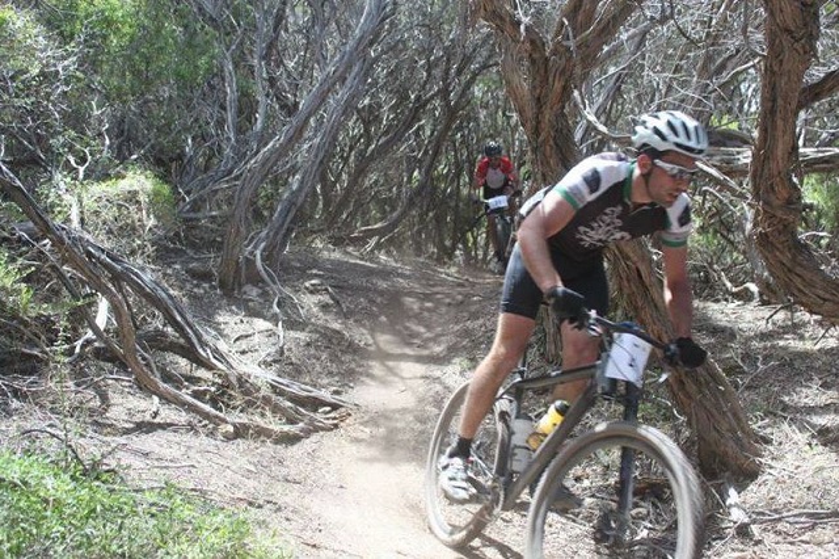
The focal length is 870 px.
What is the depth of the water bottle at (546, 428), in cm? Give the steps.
Endpoints: (565, 401), (530, 448)
Physical size ≈ 24.9 cm
Apparent size = √((565 - 530)² + (448 - 401)²) = 59 px
Depth = focal length × physical size / apparent size = 870 × 24.9 / 59 = 367.2 cm
